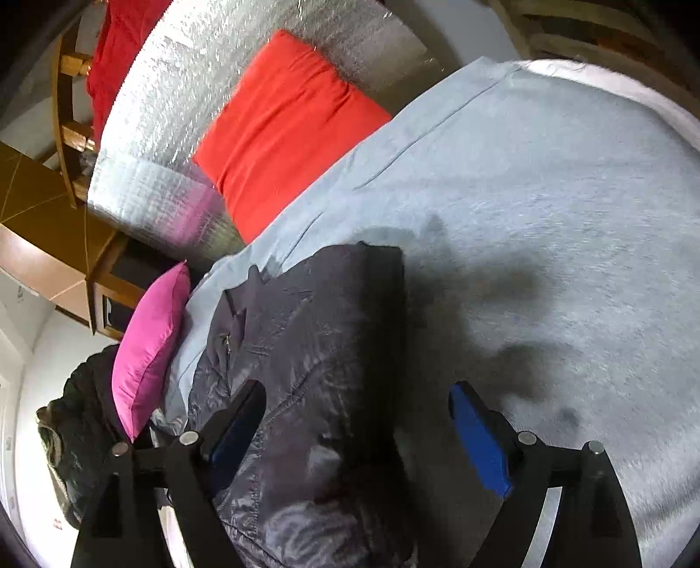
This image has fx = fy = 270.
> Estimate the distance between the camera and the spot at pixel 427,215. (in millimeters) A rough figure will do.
Around 167mm.
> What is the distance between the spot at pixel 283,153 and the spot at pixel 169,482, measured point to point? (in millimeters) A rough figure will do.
Approximately 501mm.
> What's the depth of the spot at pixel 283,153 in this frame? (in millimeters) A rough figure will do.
424mm or so.
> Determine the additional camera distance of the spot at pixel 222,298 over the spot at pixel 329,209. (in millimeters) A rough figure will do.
It's 109mm farther away.
